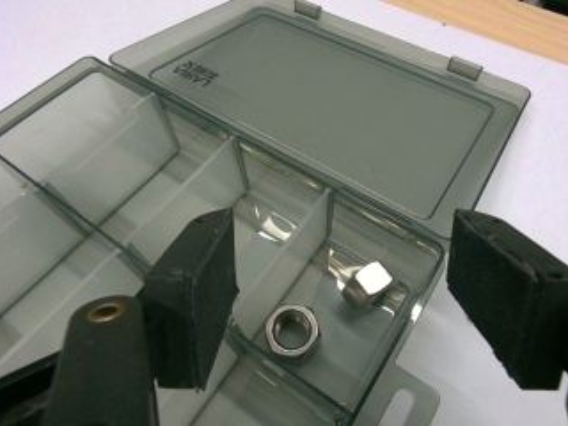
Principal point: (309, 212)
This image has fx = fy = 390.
Write the position of the lid label relative to the camera as x, y, z, in centimetres, using the axes x right, y down, z forward.
[-7.2, -8.5, 22.9]
xyz of the nut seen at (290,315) relative to the camera, in centimetres, axes x right, y down, z forward.
[-0.8, 4.1, 15.4]
